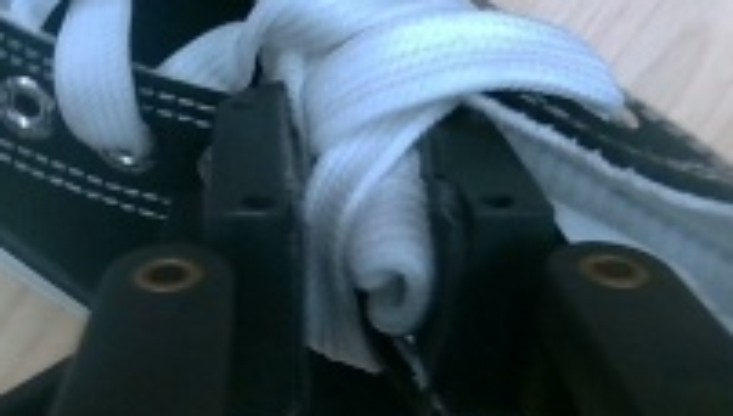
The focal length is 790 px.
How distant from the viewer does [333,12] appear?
0.104 metres

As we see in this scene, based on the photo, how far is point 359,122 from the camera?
98mm

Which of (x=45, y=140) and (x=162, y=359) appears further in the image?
(x=45, y=140)

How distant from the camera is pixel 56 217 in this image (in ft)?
0.361

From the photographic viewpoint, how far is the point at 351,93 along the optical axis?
9.9cm

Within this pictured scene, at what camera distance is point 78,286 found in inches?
4.42

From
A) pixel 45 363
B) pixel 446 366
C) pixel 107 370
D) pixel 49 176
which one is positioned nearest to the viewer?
pixel 107 370

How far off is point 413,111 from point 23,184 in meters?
0.062

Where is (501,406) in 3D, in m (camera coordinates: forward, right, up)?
(0.092, 0.015, -0.022)

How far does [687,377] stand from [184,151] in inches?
2.77

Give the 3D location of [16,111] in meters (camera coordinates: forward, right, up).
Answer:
(0.118, -0.055, 0.015)

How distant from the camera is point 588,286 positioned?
0.077 metres

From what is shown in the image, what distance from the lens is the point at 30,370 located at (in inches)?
6.24

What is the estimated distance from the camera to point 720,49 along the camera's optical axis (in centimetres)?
16.2

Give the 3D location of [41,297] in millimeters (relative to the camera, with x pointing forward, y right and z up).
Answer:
(157, -66, -18)

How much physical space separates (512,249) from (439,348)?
0.046ft

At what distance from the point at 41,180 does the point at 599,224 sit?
80 millimetres

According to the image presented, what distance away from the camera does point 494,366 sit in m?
0.090

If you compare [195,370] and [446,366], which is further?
[446,366]

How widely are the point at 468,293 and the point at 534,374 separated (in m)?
0.011

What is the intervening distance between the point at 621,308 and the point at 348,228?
3.4cm

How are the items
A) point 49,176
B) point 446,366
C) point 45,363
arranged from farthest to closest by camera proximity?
1. point 45,363
2. point 49,176
3. point 446,366

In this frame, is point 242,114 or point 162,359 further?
point 242,114
